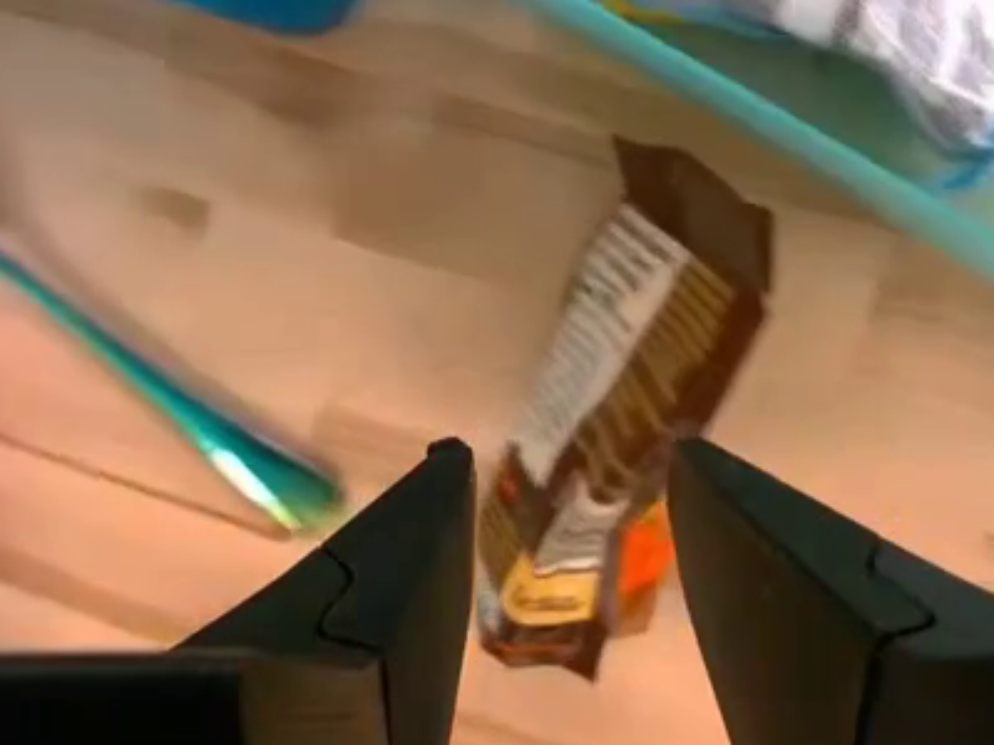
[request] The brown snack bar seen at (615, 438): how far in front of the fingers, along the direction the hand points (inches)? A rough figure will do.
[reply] 2 in
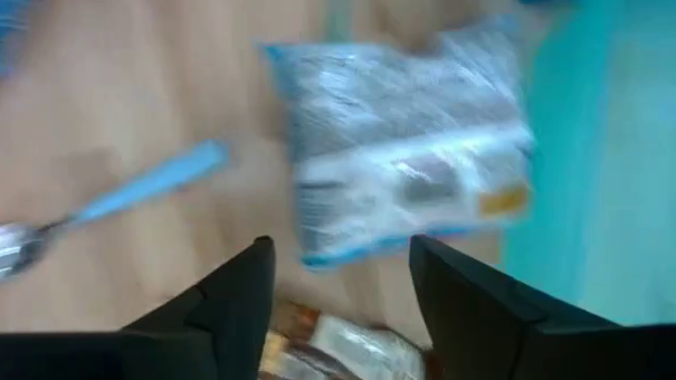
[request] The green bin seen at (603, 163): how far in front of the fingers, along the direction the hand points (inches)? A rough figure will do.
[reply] 5 in
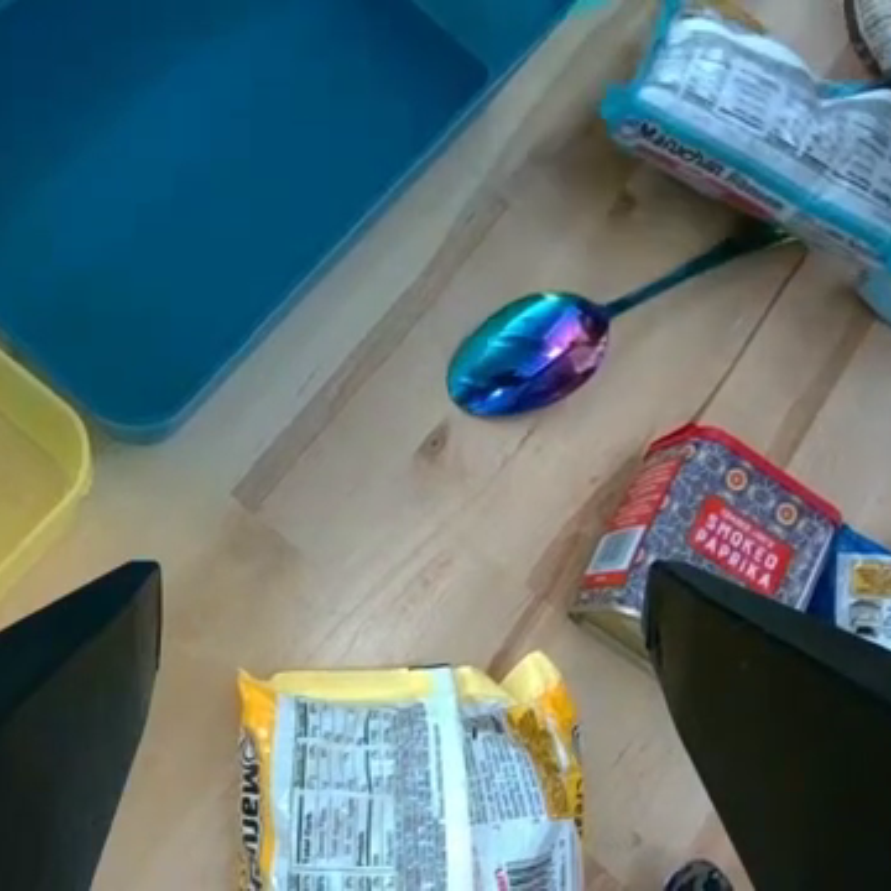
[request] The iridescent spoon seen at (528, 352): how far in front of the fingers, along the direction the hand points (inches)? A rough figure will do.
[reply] 8 in
